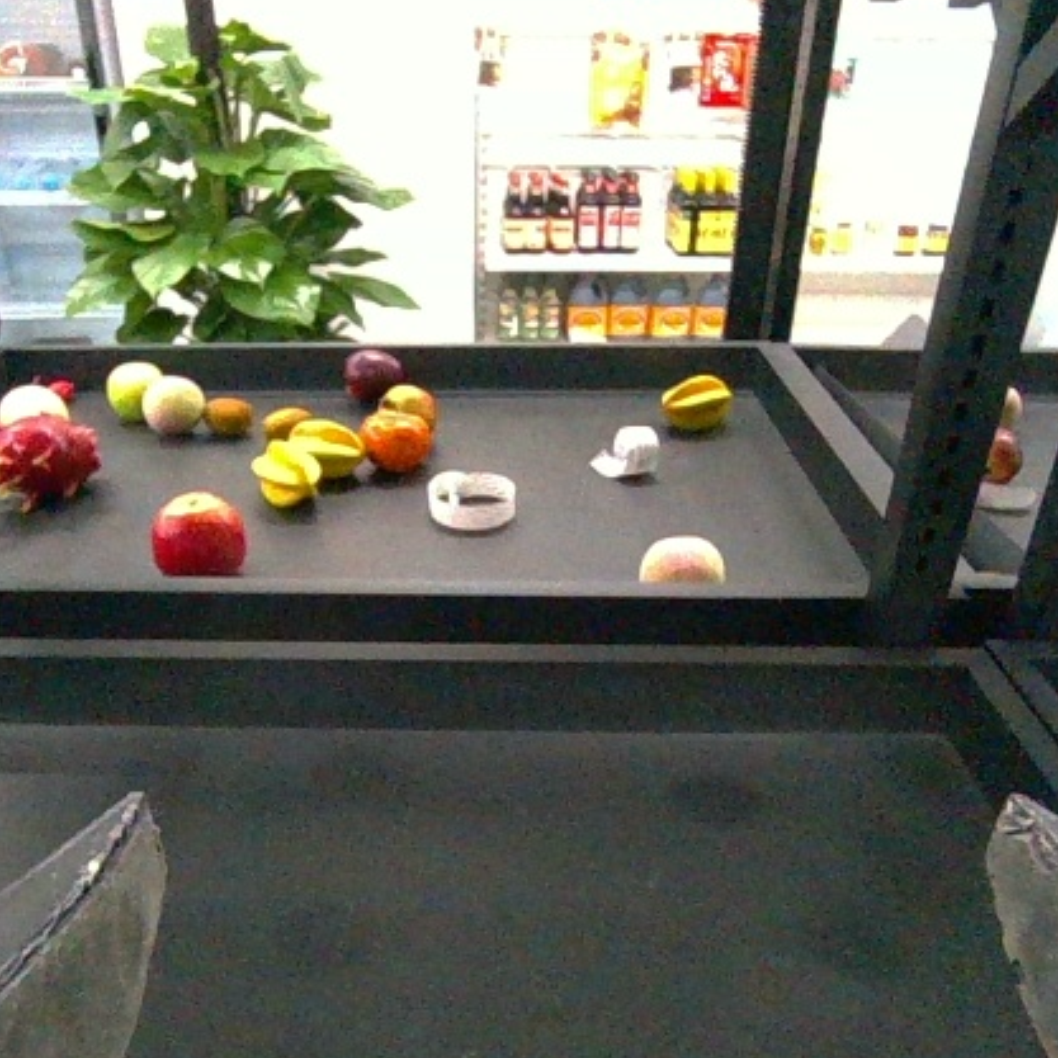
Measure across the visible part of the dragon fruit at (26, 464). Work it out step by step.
Real size ≈ 10.1 cm
Endpoints: (17, 422), (35, 504)
Size in pixels = √((35 − 17)² + (504 − 422)²) = 84 px
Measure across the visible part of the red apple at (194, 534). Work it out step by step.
Real size ≈ 9.0 cm
Endpoints: (153, 534), (244, 534)
Size in pixels = 244 − 153 = 91 px
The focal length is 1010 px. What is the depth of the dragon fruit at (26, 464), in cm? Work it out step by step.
Distance = focal length × real size / size in pixels = 1010 × 10.1 / 84 = 121.4 cm
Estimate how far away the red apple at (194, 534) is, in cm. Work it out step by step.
Distance = focal length × real size / size in pixels = 1010 × 9.0 / 91 = 99.9 cm
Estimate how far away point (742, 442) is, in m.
1.313
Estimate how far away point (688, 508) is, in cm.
115.1
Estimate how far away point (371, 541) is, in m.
1.097
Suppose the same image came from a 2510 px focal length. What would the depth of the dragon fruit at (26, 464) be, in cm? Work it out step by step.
Distance = focal length × real size / size in pixels = 2510 × 10.1 / 84 = 301.8 cm
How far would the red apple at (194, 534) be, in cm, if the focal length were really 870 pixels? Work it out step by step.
Distance = focal length × real size / size in pixels = 870 × 9.0 / 91 = 86.0 cm
